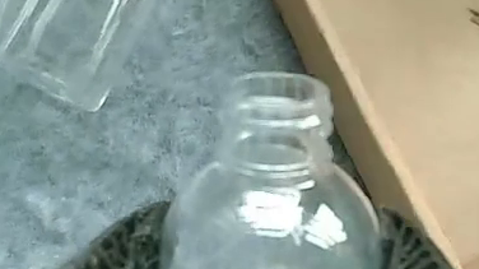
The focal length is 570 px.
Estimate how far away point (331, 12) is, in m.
0.25
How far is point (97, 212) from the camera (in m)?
0.23
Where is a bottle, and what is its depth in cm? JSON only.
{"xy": [270, 247], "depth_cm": 11.1}
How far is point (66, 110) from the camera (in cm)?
23.5
